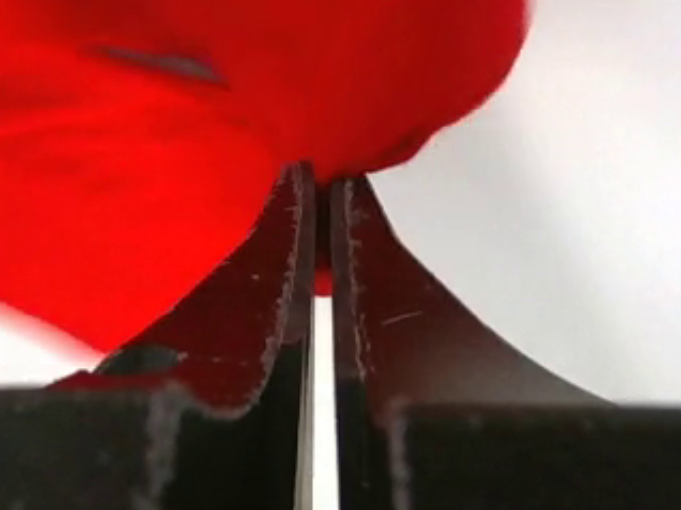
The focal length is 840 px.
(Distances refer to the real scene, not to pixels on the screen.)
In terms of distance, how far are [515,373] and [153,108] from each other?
194 millimetres

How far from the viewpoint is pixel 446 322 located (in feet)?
0.287

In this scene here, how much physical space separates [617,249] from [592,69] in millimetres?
54

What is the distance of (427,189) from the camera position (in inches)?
9.95

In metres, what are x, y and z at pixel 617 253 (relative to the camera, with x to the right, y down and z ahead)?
(0.081, -0.001, 0.245)

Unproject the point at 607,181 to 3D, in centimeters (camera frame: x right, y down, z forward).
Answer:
(7.5, -2.1, 23.6)

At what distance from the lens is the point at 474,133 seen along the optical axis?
24.1cm

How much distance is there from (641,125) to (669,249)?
0.038m

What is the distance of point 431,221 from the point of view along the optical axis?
0.257 m

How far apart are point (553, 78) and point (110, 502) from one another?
0.697 ft

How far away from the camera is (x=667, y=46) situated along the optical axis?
0.706ft

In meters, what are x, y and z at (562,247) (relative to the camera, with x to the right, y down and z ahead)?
(0.065, -0.003, 0.249)

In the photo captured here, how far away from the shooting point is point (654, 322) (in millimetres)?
252

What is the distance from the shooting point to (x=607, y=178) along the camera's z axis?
236 millimetres

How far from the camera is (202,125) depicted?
9.62 inches

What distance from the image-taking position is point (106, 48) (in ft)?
0.787
